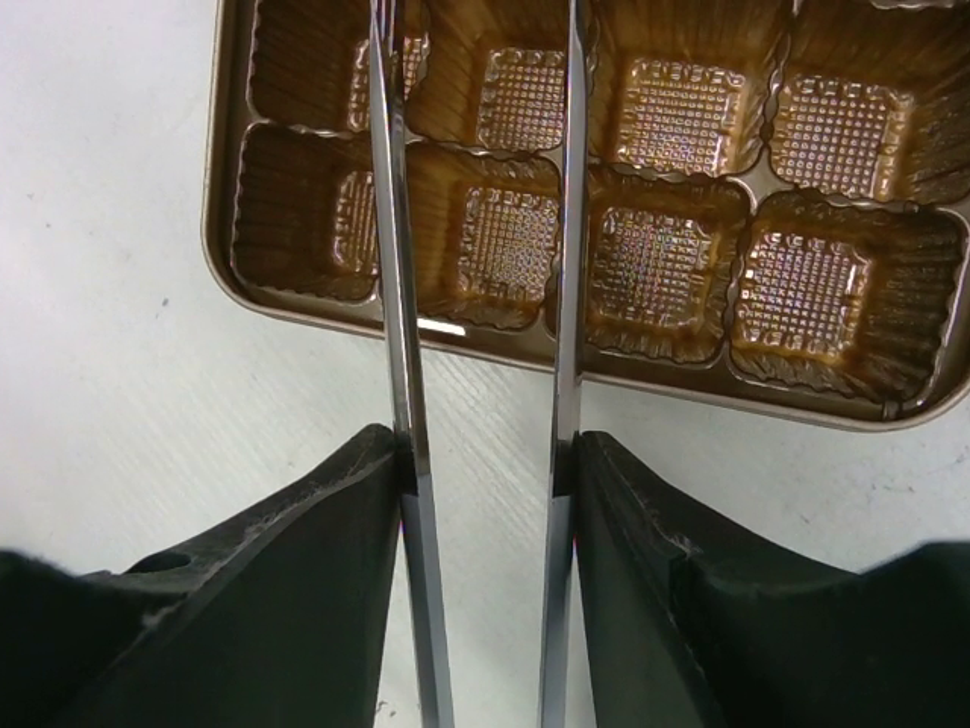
- Approach-axis distance from fingertips to the tray at (822, 129), please.
(A) 15.3 centimeters
(B) 29.3 centimeters
(C) 8.0 centimeters
- C
- Estimate the left/right move needed to align the gripper with the tray at (822, 129).
(A) 9.1 centimeters to the right
(B) 9.1 centimeters to the left
- A
